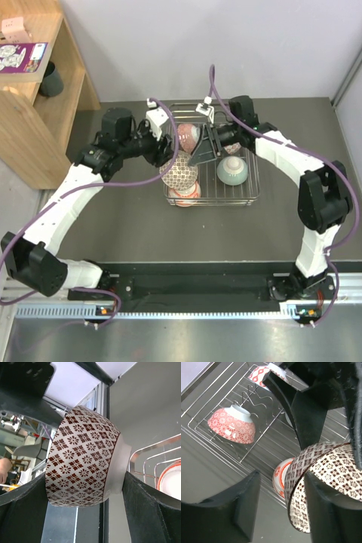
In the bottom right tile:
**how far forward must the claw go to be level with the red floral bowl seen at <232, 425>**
17cm

